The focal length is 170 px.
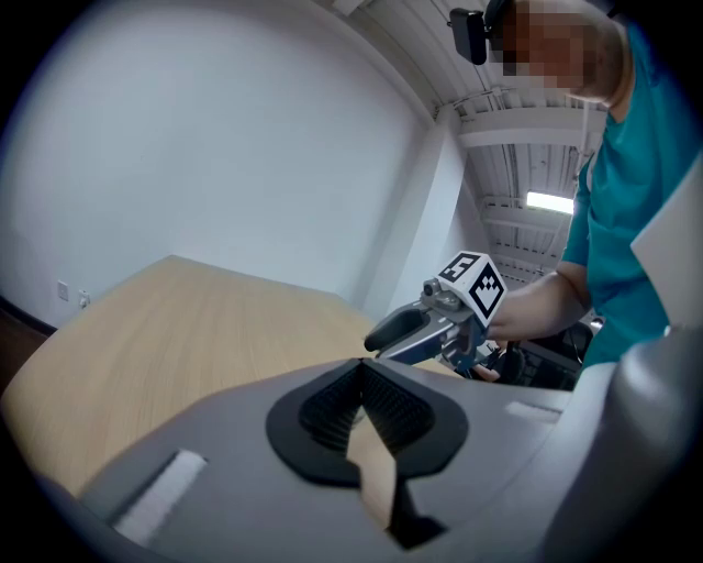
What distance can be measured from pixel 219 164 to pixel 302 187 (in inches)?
18.11

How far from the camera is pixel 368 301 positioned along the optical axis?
4.442 ft

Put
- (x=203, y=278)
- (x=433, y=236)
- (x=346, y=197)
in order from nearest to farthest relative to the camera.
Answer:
(x=203, y=278)
(x=346, y=197)
(x=433, y=236)

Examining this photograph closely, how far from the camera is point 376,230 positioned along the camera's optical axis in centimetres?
123.9

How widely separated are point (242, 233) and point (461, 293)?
94.8 cm

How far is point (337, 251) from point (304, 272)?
26.2cm

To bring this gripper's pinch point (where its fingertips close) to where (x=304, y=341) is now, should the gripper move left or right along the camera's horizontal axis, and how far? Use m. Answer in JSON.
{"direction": "left", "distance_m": 0.144}

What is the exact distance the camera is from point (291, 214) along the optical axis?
0.868m

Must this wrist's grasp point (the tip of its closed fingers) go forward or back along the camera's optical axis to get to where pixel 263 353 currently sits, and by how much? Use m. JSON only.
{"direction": "forward", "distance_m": 0.211}

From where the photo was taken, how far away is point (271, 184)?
0.759 m

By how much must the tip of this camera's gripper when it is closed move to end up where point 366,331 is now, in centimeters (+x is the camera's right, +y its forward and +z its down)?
(4.5, 55.9, 15.9)

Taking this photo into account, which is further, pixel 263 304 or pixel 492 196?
pixel 492 196

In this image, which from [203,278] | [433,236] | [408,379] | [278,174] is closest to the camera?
[408,379]

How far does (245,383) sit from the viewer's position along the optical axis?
22.7cm

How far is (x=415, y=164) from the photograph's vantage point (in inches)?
50.32

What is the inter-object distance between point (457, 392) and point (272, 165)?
41.54 inches

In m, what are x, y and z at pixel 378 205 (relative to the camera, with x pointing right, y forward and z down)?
(0.187, 1.185, -0.569)

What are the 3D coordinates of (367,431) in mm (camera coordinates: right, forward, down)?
(23, 220, 252)

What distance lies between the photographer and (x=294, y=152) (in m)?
0.762

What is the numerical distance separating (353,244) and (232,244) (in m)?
0.754

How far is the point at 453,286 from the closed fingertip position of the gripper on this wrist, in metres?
0.143

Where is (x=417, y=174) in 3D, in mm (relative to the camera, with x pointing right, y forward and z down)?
(558, 1247, -920)

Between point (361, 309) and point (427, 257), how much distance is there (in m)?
0.715

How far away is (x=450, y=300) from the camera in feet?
0.621

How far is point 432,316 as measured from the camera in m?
0.200

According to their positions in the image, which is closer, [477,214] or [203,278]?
[203,278]

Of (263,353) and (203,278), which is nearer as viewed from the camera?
(263,353)
